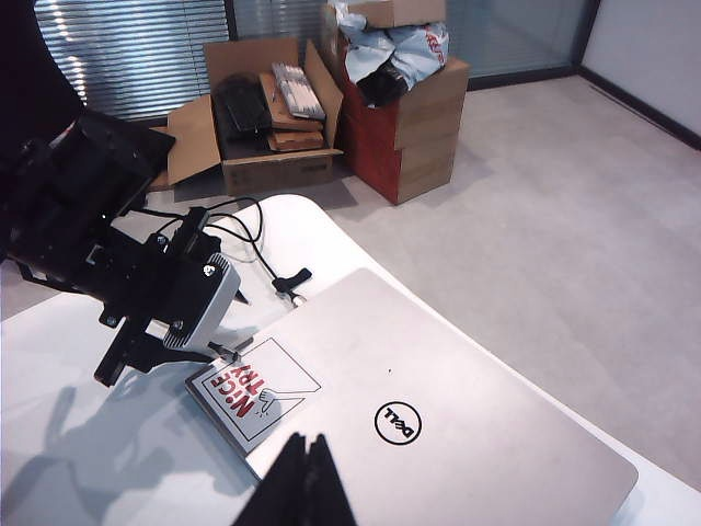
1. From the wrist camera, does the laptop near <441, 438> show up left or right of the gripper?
right
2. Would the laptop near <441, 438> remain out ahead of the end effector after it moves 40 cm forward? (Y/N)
N
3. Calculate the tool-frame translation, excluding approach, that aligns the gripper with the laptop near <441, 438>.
right by 7.5 cm and down by 26.2 cm
